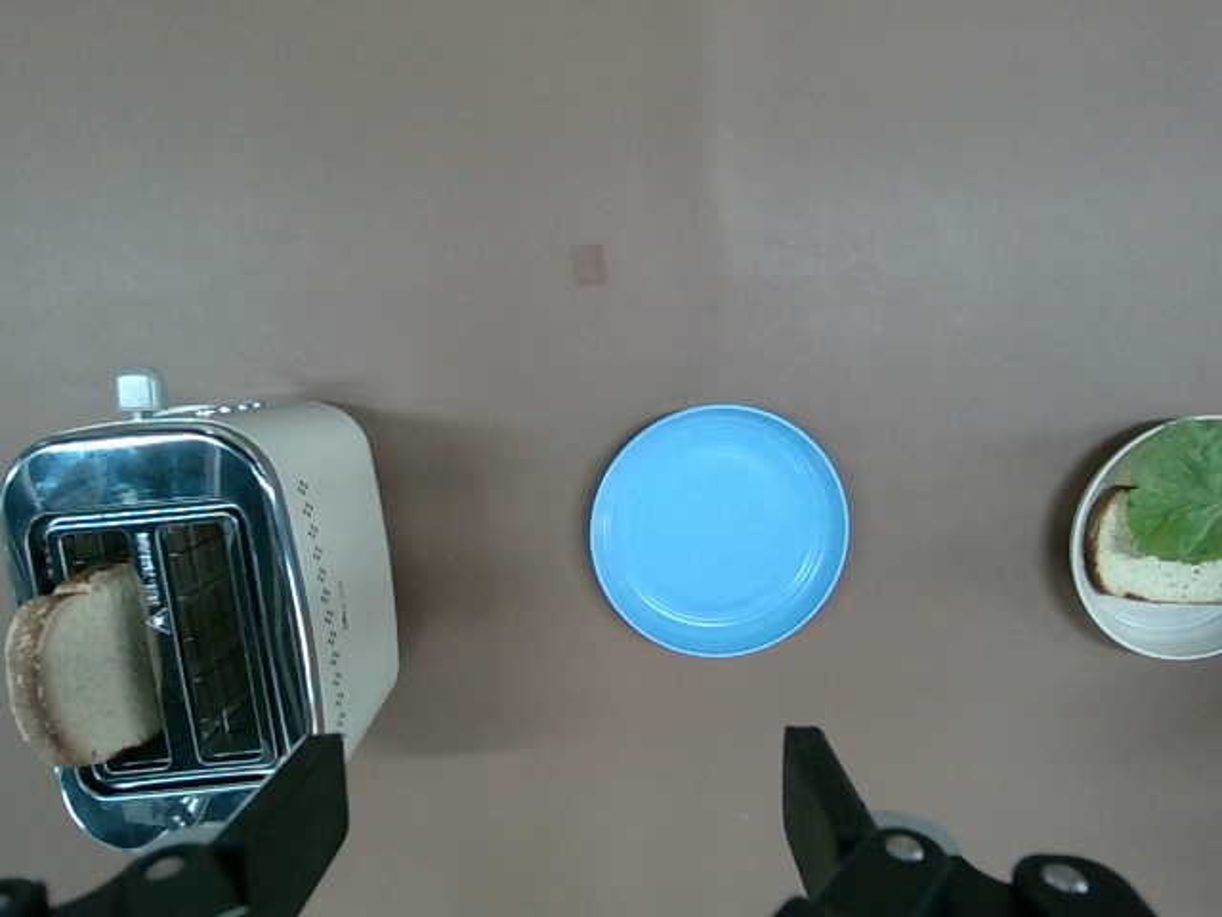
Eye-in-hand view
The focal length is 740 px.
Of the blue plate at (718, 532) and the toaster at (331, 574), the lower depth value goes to the toaster.
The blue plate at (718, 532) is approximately 0.199 m in width.
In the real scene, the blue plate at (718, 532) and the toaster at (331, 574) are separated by 0.287 m, point to point.
